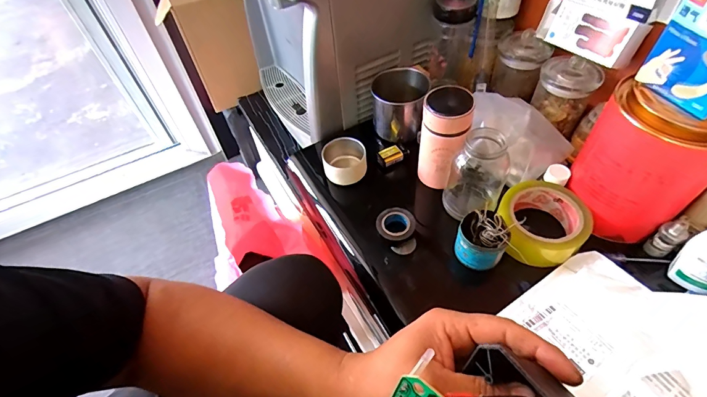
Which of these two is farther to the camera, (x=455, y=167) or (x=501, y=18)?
(x=501, y=18)

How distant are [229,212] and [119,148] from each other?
0.685 metres

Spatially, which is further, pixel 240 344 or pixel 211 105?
pixel 211 105

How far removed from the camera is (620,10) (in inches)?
17.21

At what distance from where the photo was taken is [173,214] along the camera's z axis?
3.533 ft

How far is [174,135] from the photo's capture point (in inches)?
44.18

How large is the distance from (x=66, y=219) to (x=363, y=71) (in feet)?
3.531

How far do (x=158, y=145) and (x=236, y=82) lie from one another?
360mm

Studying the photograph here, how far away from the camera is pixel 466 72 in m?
0.600

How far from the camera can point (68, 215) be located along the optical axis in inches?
44.38

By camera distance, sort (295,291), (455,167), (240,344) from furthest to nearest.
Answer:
(455,167)
(295,291)
(240,344)

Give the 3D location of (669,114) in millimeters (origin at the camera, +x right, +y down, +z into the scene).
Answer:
(318, -84, 369)

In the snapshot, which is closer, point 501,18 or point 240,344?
point 240,344

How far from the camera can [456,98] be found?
540mm

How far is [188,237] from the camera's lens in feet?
3.377

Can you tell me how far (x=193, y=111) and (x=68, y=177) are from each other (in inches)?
17.90

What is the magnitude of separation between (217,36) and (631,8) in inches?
31.49

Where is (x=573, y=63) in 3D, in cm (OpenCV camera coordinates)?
(29.8, -18.3, 49.7)

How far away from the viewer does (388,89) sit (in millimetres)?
589

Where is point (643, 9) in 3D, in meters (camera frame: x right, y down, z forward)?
(0.332, -0.216, 0.419)

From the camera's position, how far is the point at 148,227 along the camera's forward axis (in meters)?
1.058

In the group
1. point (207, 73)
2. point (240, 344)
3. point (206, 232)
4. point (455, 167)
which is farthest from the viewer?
point (206, 232)

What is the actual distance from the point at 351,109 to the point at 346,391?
1.555ft
